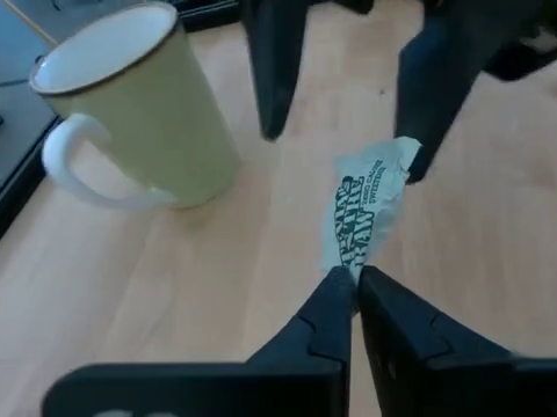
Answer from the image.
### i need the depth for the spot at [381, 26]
The depth of the spot at [381, 26] is 37.4 centimeters.

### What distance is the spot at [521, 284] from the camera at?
The spot at [521, 284] is at a depth of 18.1 centimeters.

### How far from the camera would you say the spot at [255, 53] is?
From where the picture was taken, the spot at [255, 53] is about 11.6 centimeters away.

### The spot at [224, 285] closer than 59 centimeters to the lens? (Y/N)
Y

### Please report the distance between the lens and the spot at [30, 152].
From the lens, the spot at [30, 152] is about 40.1 centimeters away.

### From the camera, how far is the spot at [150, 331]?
The spot at [150, 331] is at a depth of 24.1 centimeters.

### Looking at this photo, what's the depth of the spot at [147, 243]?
The spot at [147, 243] lies at roughly 29.0 centimeters from the camera.

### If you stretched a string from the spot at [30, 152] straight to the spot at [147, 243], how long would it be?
Straight-line distance, the spot at [30, 152] to the spot at [147, 243]: 20.4 centimeters.

